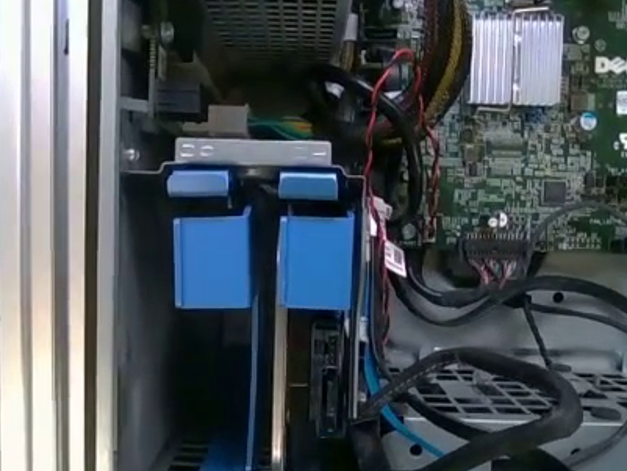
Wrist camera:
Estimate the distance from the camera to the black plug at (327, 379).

18.2 centimeters

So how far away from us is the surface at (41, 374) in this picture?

32.3 centimeters

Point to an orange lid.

I can't see the orange lid here.

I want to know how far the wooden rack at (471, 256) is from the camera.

I can't tell, because I don't see any wooden rack.

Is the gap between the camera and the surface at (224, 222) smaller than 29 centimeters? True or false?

true

